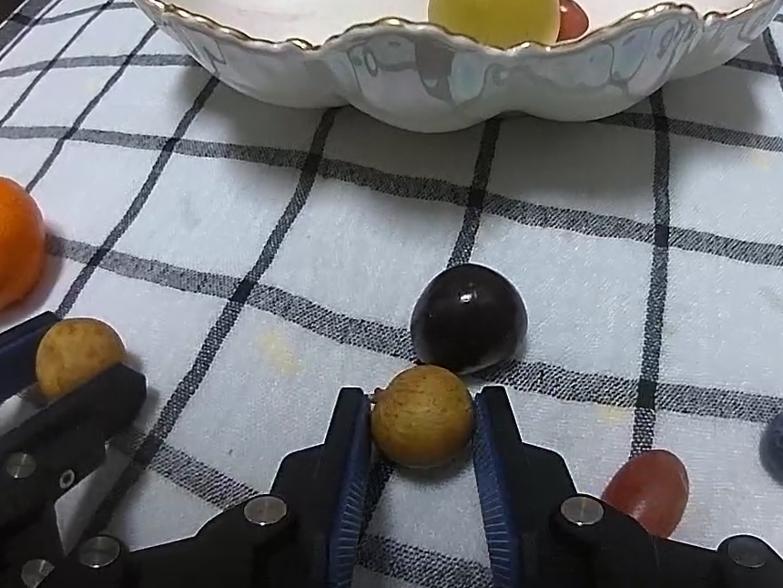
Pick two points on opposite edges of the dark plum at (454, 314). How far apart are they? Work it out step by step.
Physical size ≈ 2.8 cm
Edges: (415, 302), (526, 338)
Apparent size = √((526 − 415)² + (338 − 302)²) = 117 px
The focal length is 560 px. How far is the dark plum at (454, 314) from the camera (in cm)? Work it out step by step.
Depth = focal length × physical size / apparent size = 560 × 2.8 / 117 = 13.4 cm
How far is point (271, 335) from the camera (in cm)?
15.0
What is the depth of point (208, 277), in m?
0.163
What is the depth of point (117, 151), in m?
0.198
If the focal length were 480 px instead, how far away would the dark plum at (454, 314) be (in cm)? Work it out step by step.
Depth = focal length × physical size / apparent size = 480 × 2.8 / 117 = 11.5 cm
